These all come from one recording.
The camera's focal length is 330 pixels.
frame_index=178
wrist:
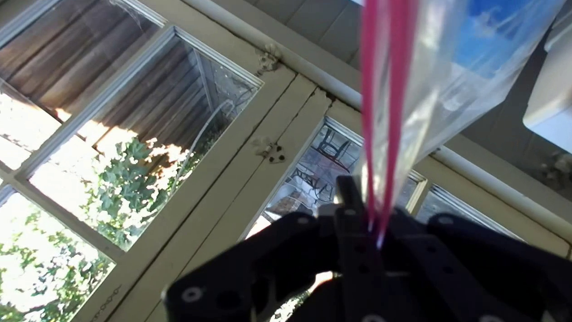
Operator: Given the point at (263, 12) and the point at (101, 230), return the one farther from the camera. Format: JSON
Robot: {"estimate": "point at (263, 12)"}
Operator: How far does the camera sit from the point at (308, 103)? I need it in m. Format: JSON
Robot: {"estimate_m": 0.684}
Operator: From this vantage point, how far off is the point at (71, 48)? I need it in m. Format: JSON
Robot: {"estimate_m": 0.719}
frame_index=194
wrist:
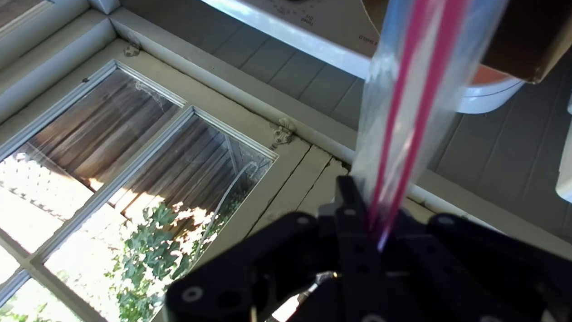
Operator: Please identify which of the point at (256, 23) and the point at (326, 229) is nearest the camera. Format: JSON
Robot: {"estimate": "point at (326, 229)"}
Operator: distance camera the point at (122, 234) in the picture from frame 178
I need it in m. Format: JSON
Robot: {"estimate_m": 0.587}
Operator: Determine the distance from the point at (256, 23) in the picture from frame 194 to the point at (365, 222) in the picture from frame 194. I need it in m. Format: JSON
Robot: {"estimate_m": 0.491}
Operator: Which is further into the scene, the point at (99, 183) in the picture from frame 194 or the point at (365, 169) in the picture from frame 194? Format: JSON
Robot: {"estimate": "point at (99, 183) in the picture from frame 194"}
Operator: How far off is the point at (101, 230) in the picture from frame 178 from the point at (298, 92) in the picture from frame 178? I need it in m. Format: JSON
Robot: {"estimate_m": 0.450}
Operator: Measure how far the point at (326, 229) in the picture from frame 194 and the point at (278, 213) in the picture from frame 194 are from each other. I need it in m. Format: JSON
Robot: {"estimate_m": 0.511}
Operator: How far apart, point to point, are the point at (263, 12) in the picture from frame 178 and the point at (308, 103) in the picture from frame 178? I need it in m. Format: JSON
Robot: {"estimate_m": 0.210}
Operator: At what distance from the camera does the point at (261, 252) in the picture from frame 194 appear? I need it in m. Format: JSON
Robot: {"estimate_m": 0.101}
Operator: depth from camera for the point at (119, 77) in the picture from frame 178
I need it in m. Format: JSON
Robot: {"estimate_m": 0.669}
